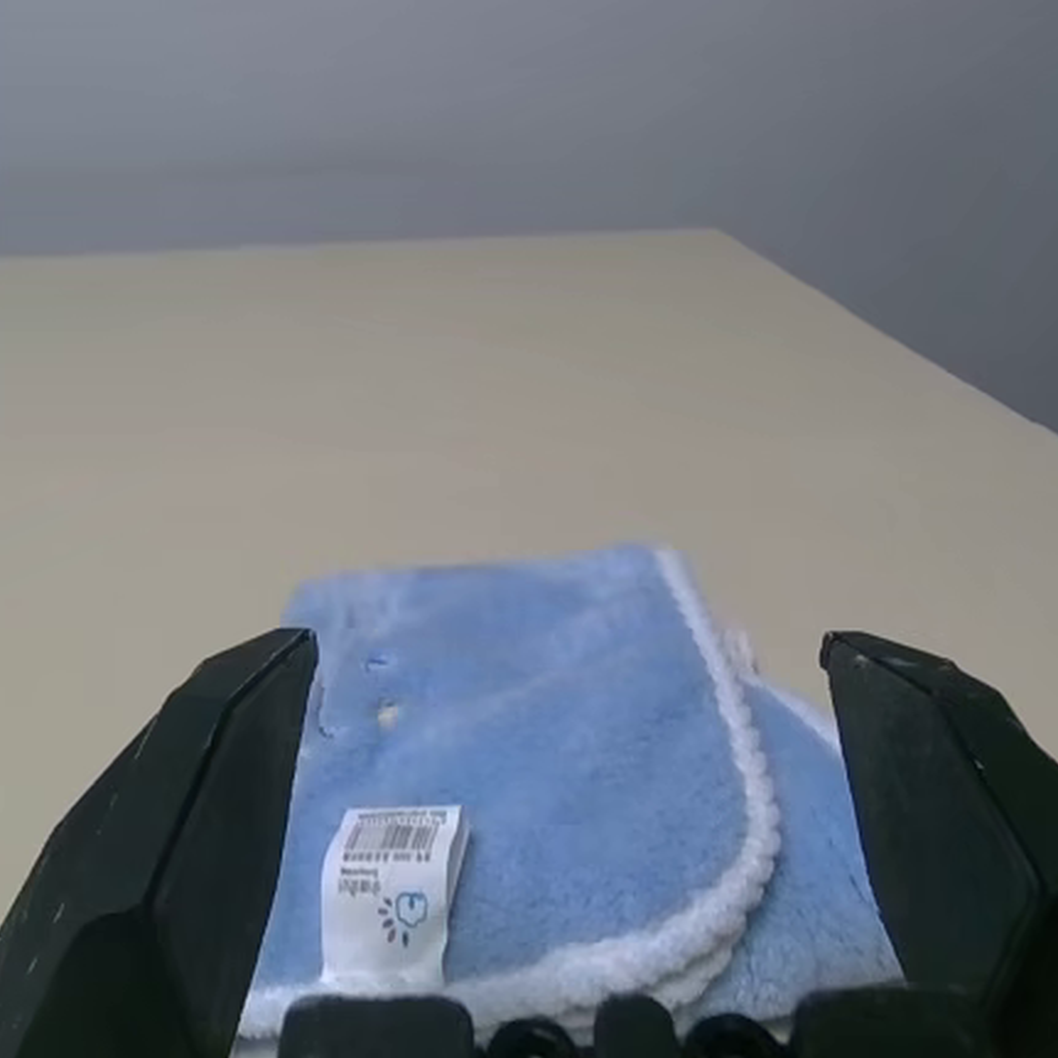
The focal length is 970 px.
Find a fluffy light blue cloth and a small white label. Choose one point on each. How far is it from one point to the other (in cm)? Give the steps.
Fluffy light blue cloth: at (664, 848), depth ≈ 19.2 cm
Small white label: at (391, 865), depth ≈ 18.5 cm
Offset in the image plane ≈ 5.4 cm
Depth offset = 19.2 − 18.5 = 0.7 cm
Straight-line distance = √(offset in the image plane² + depth offset²) = √(5.4² + 0.7²) = 5.4 cm
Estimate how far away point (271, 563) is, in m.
0.400
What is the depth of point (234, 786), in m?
0.095
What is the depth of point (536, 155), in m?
1.087
